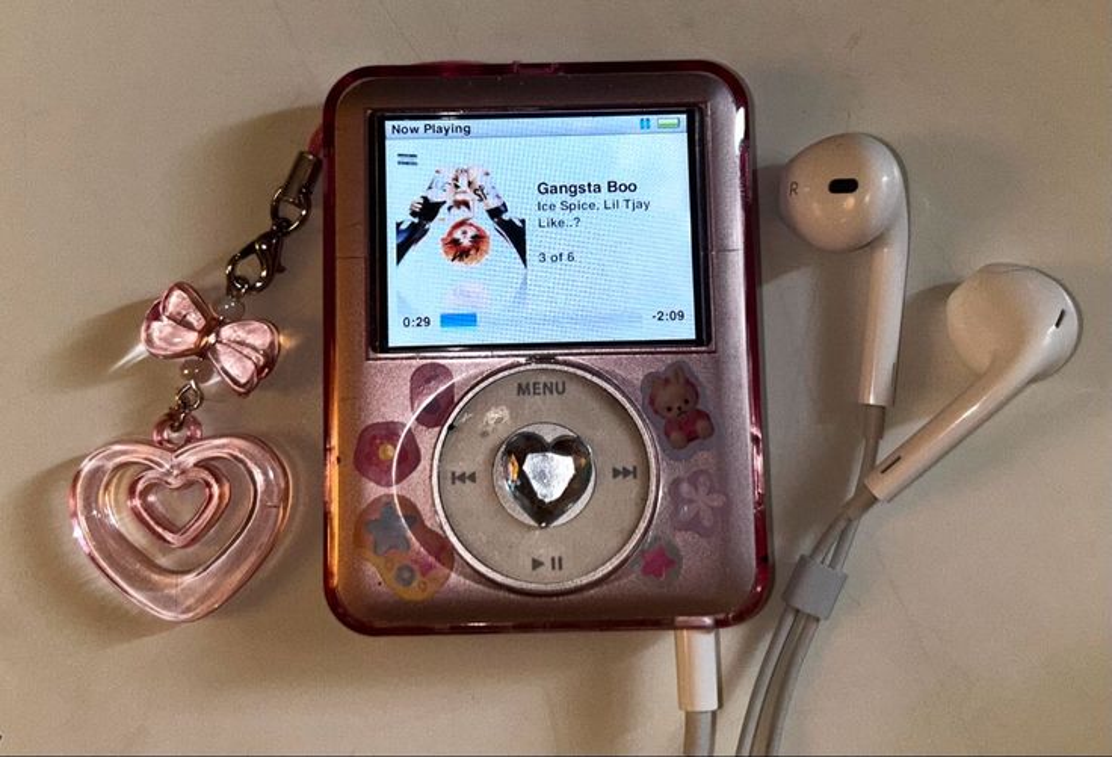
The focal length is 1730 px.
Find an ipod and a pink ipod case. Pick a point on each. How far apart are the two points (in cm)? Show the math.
Ipod: pixel (541, 348), depth ≈ 22.1 cm
Pink ipod case: pixel (645, 383), depth ≈ 22.1 cm
Gap across the image ≈ 1.4 cm
Depth gap = 22.1 - 22.1 = 0.0 cm
Straight-line distance = √(gap across the image² + depth gap²) = √(1.4² + 0.0²) = 1.4 cm
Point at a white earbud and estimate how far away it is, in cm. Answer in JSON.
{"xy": [855, 219], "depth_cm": 21.9}
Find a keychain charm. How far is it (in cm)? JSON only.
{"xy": [188, 475], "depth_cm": 22.6}
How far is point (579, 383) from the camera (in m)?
0.221
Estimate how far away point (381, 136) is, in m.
0.223
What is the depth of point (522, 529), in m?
0.218
